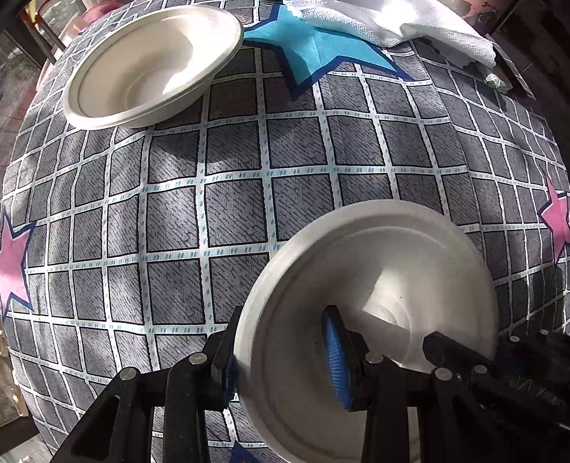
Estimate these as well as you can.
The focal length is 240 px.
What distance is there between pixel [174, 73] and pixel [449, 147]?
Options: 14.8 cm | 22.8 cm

22.8 cm

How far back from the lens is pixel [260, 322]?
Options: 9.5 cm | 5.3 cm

9.5 cm

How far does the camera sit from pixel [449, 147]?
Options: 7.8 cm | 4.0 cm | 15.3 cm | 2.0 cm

15.3 cm

